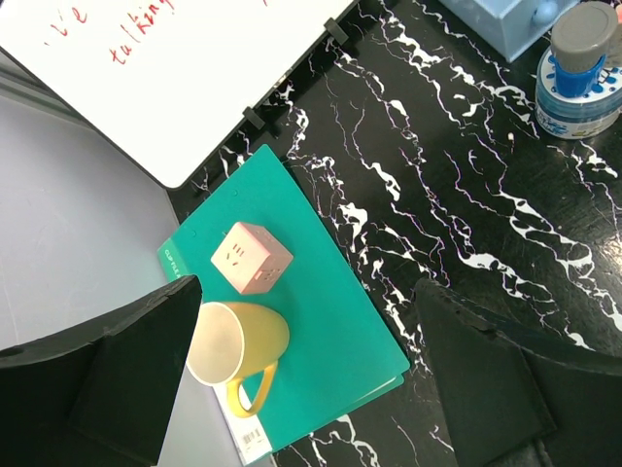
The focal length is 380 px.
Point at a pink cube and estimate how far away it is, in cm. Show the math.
Position in the image: (253, 255)
Edges: (224, 237), (276, 281)
Size in the image = sqrt((276 - 224)**2 + (281 - 237)**2) = 68 px
Real size ~ 8.0 cm
Distance from the camera = focal length * real size / size in the image = 380 * 8.0 / 68 = 44.7 cm
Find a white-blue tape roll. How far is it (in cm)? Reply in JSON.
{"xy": [581, 100], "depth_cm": 27.4}
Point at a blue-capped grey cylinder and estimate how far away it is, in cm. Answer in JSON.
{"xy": [583, 43], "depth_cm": 22.2}
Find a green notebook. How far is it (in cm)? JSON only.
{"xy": [321, 321], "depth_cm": 43.1}
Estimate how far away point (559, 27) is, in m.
0.231
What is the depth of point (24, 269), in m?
0.391
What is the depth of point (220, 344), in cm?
39.2
